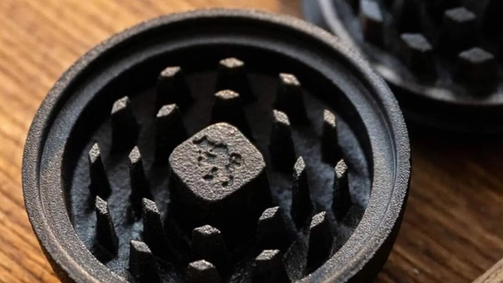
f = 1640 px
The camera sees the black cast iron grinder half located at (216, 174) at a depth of 30.9 centimeters.
